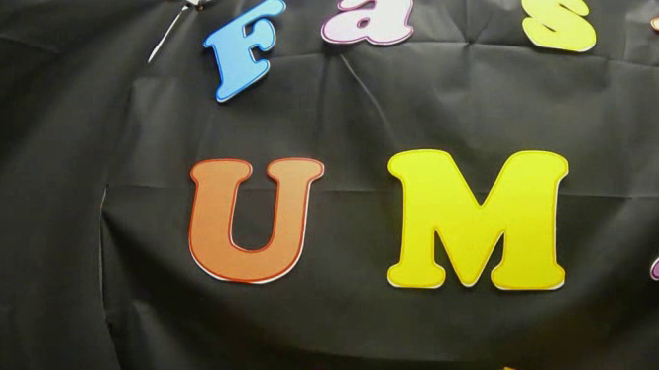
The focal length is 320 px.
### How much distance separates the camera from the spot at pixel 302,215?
24.4 in

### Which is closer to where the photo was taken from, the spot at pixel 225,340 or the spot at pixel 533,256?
The spot at pixel 533,256

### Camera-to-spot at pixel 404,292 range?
21.1 in

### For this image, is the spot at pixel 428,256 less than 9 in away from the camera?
No

